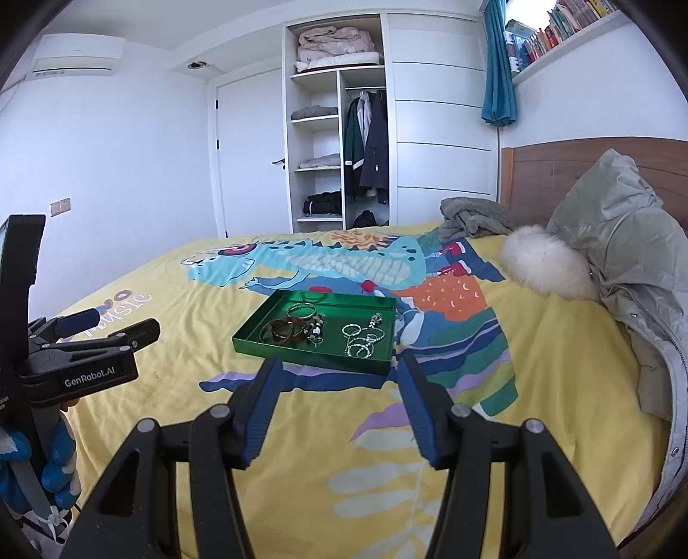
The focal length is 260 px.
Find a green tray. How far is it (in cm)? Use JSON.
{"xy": [340, 309], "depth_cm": 62.4}
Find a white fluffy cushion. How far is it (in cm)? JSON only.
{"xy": [536, 259], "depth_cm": 42.8}
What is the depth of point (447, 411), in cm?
7.8
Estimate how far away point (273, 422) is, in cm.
34.0
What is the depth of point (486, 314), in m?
0.454
